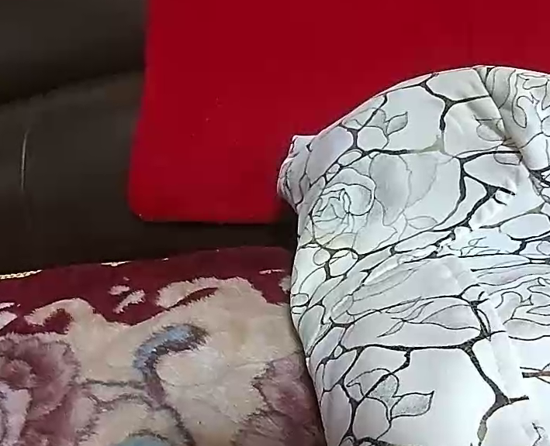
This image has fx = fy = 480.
[INFO] estimated depth of the red cushion at (406, 18) (mm): 434
[INFO] estimated depth of the point at (223, 32) (mm): 432
[INFO] estimated depth of the point at (142, 151) (mm): 427
